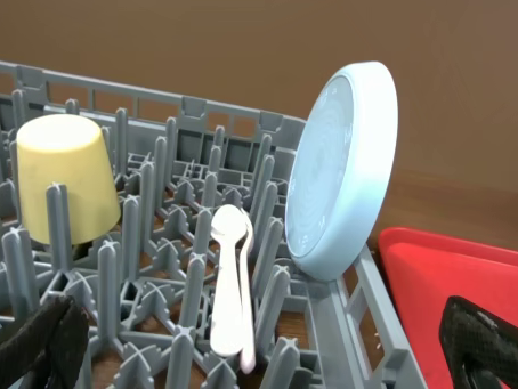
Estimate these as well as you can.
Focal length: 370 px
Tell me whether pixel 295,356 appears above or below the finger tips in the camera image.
below

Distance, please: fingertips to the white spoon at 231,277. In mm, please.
around 202mm

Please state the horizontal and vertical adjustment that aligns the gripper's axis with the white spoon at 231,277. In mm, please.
left by 26mm, then down by 122mm

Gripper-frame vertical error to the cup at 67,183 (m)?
down by 0.042m

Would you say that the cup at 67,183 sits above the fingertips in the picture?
yes

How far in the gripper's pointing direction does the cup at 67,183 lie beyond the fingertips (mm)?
around 166mm

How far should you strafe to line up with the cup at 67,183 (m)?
left by 0.140m

